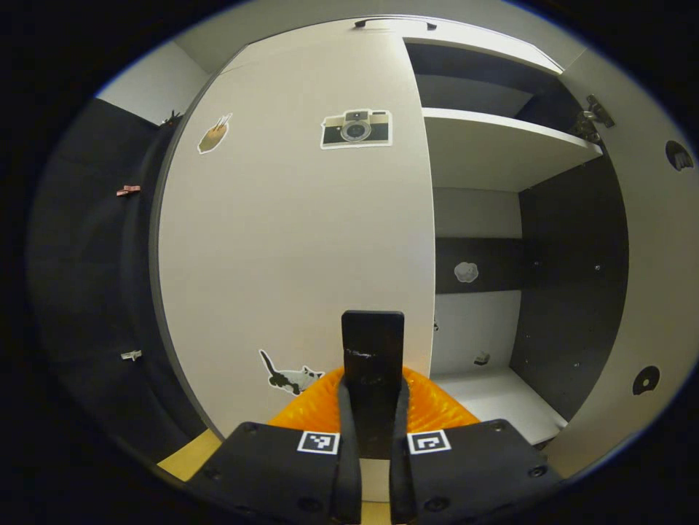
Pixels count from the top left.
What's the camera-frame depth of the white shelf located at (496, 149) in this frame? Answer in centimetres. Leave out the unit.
21.1
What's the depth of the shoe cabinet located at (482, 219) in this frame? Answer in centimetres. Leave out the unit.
39.9
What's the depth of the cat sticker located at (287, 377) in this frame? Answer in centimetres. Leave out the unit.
16.0
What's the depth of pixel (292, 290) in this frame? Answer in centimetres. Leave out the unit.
15.4
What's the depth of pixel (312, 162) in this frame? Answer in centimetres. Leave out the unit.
15.0
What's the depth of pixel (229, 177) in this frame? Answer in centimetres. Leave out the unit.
16.2
